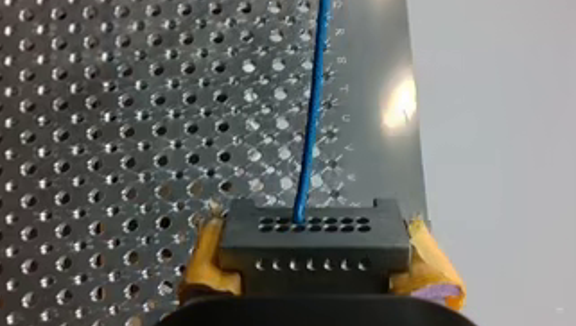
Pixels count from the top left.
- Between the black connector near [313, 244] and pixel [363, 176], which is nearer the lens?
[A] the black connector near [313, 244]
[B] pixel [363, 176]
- [A] the black connector near [313, 244]
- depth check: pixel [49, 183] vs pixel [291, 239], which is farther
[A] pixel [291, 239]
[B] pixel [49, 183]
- [B] pixel [49, 183]
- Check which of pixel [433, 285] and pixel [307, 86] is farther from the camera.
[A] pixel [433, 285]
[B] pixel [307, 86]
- [B] pixel [307, 86]
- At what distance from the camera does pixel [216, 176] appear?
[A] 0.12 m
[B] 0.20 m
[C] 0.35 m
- [C] 0.35 m
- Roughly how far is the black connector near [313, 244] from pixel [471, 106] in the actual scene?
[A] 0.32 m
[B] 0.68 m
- [A] 0.32 m
